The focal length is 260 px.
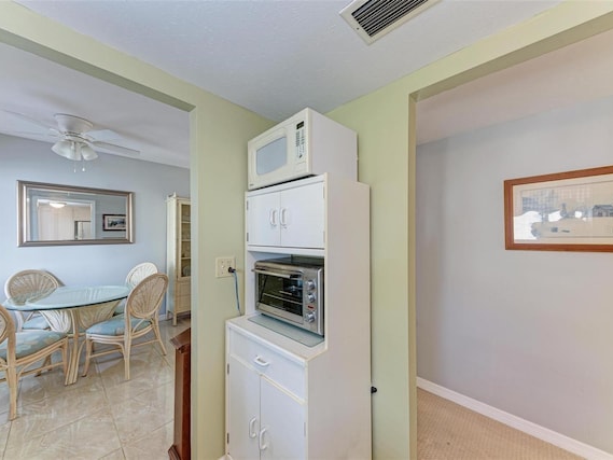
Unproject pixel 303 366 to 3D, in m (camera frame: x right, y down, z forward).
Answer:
(-0.02, 0.58, 1.09)

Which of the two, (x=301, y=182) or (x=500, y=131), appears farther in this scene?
(x=500, y=131)

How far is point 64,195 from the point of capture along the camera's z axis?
9.90 ft

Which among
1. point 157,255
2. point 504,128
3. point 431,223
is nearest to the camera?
point 504,128

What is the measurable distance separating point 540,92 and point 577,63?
0.25 metres

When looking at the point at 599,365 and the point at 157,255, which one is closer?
the point at 599,365

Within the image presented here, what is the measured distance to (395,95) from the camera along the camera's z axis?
1.39 m

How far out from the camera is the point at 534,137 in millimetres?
1846

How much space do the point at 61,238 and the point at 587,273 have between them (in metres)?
4.89

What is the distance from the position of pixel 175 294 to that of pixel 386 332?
3381 mm

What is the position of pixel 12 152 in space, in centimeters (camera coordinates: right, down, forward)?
(-319, -84, 268)

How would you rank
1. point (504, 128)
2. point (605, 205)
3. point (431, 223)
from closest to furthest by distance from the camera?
point (605, 205) < point (504, 128) < point (431, 223)

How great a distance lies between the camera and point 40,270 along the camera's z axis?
2801mm

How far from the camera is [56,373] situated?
2452mm

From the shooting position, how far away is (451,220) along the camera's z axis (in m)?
2.22

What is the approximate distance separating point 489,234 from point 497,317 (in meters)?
0.63

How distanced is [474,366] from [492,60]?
7.01 feet

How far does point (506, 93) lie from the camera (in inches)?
62.8

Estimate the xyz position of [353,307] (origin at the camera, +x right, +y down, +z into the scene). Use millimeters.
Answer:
(243, 403, 1339)

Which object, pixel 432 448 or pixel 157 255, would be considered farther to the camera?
pixel 157 255

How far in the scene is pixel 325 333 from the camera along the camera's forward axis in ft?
3.85

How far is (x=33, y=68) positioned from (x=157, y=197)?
97.0 inches

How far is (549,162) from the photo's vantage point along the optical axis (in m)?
1.80
